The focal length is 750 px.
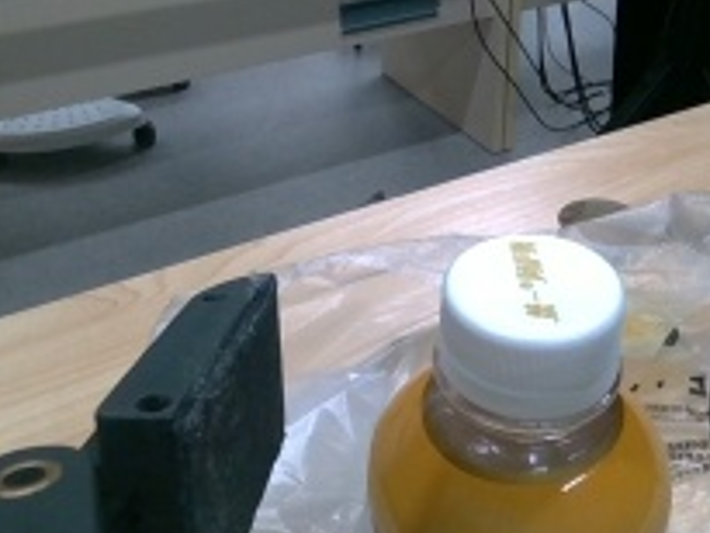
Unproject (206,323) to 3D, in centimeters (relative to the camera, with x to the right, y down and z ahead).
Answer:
(-1.7, 0.7, 8.9)

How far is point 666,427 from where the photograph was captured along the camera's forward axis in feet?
0.94

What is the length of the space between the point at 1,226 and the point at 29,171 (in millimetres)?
231

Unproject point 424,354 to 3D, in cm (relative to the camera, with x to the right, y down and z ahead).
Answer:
(2.6, 3.3, 27.7)

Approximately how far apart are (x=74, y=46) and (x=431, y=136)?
0.87 metres

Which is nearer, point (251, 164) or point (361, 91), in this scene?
point (251, 164)

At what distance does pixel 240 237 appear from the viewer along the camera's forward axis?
1546mm

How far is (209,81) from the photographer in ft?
7.17

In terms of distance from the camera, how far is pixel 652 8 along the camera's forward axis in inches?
54.75

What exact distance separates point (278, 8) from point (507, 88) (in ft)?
1.86

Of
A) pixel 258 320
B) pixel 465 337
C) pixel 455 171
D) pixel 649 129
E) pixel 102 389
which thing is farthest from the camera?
pixel 455 171

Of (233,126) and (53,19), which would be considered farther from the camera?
(233,126)

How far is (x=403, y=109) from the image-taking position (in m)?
1.98

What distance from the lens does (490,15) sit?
60.95 inches

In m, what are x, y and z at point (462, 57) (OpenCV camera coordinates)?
(0.253, -0.486, 1.743)

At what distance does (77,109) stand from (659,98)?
126.6 cm

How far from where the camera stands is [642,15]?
1.42 m

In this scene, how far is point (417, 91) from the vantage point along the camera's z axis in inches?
79.34

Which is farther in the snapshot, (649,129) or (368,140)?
(368,140)

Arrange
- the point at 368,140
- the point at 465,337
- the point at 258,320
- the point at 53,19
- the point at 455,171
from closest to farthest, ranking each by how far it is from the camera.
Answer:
the point at 258,320 → the point at 465,337 → the point at 53,19 → the point at 455,171 → the point at 368,140

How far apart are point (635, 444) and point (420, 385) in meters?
0.04

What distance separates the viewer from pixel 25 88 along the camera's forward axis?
4.138ft

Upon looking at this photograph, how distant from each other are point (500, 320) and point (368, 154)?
1702mm
